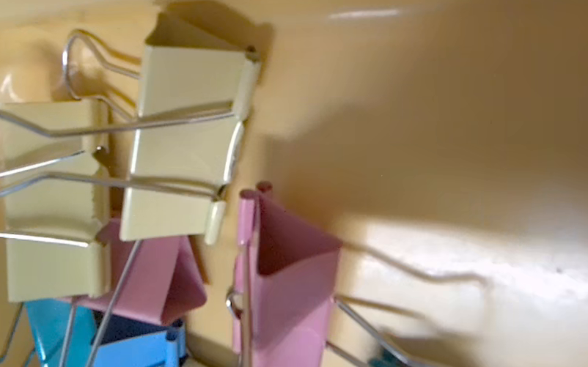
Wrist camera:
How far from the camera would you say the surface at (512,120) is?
4 in
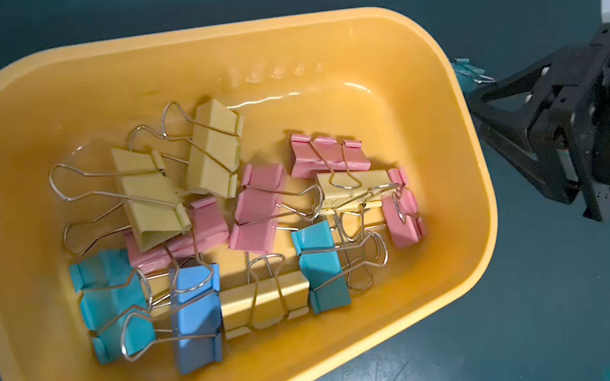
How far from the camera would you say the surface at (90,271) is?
8 in
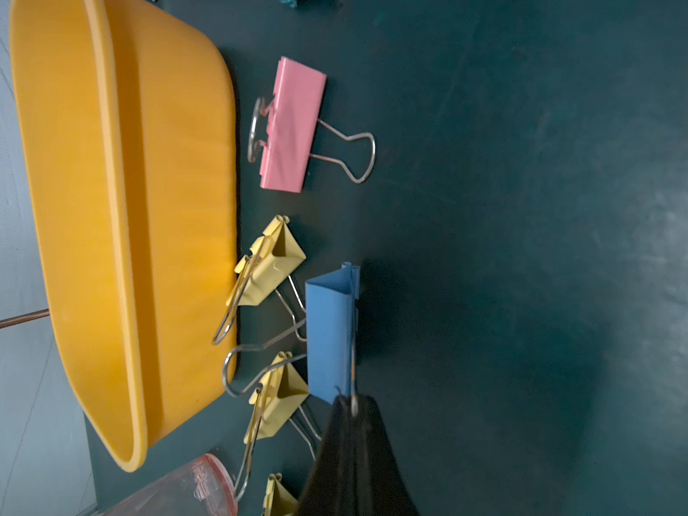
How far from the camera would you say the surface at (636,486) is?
3 in
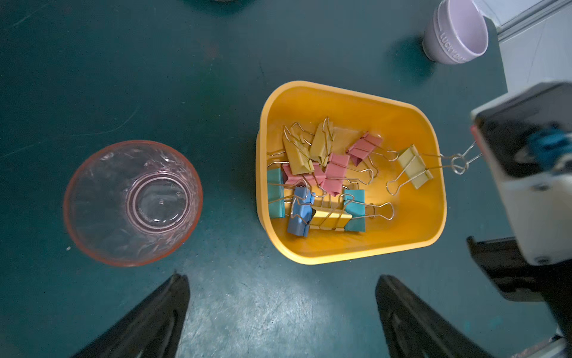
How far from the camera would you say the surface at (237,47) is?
10 in
